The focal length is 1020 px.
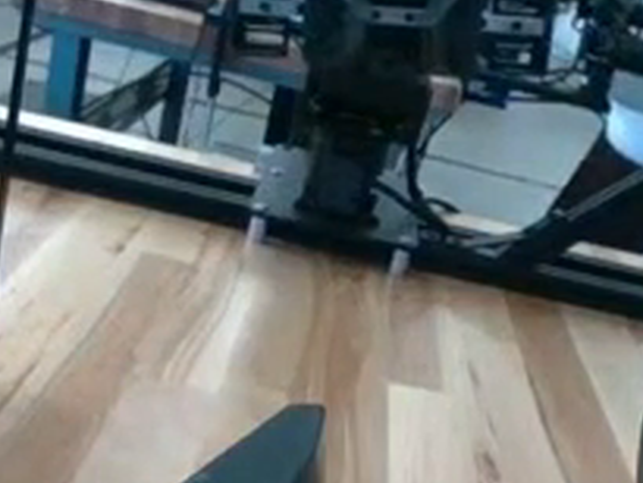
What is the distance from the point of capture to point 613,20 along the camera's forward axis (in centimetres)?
58.6

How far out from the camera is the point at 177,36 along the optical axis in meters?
1.79

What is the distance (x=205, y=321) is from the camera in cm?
60.2

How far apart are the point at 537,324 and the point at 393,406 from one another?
0.21 metres

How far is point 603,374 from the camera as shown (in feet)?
2.15

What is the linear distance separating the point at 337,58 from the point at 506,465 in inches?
12.20

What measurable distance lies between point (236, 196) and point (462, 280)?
7.33 inches

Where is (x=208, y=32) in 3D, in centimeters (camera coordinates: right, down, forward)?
(-18.9, -35.6, 177.9)

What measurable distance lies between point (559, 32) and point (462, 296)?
225 mm

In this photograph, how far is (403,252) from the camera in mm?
766

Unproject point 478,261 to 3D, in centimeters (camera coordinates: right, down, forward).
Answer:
(12.3, 1.6, 78.1)

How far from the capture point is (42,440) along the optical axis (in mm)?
446

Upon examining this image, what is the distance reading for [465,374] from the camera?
60.7cm

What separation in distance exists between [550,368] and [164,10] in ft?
4.40

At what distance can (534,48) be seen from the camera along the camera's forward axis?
592 millimetres

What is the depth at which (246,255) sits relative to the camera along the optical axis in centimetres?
72.3

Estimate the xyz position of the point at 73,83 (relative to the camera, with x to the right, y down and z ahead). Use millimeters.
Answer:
(-464, -298, 1983)
